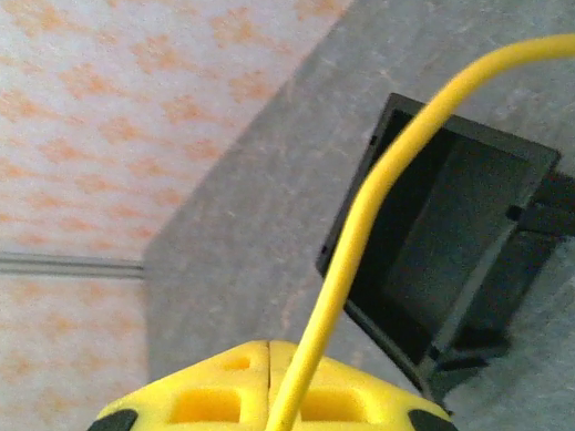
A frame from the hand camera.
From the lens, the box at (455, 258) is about 13in away.
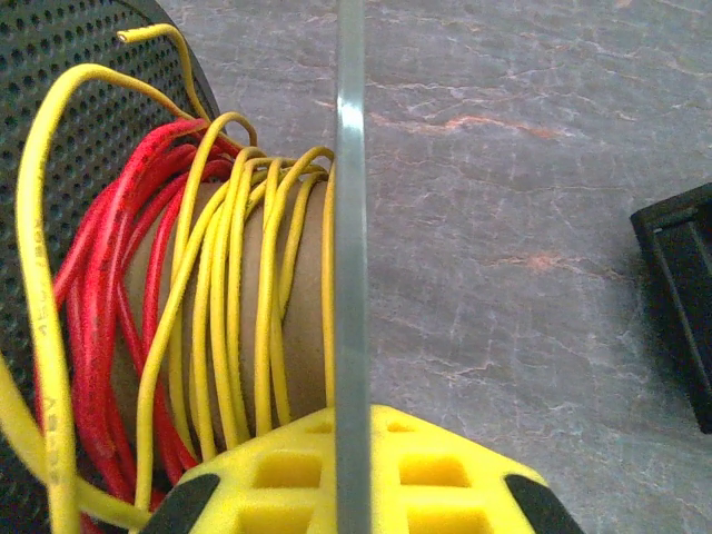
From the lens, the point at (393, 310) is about 10in away.
